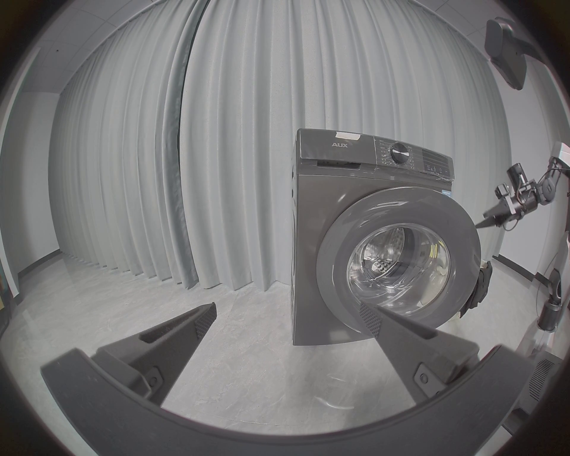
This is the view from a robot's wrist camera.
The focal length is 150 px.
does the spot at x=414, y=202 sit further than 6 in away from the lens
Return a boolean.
true
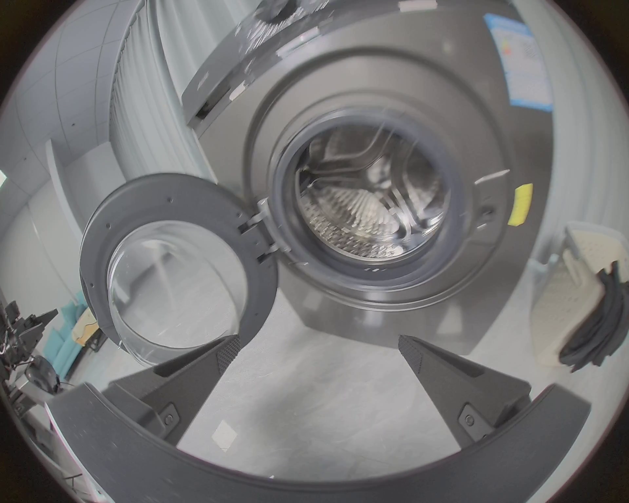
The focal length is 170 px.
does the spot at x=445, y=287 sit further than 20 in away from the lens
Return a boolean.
false
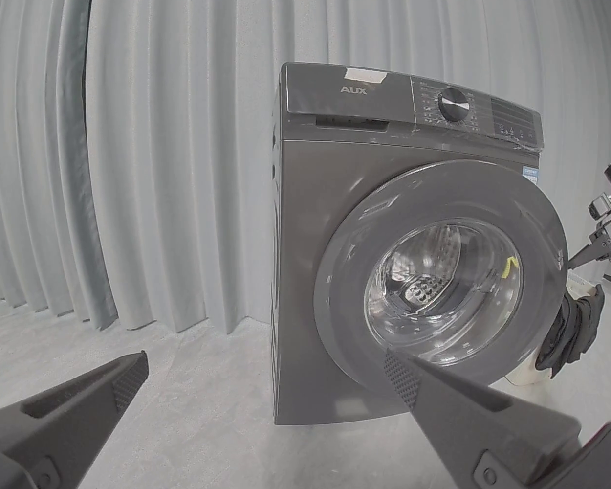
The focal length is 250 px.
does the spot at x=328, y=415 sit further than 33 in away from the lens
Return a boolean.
false
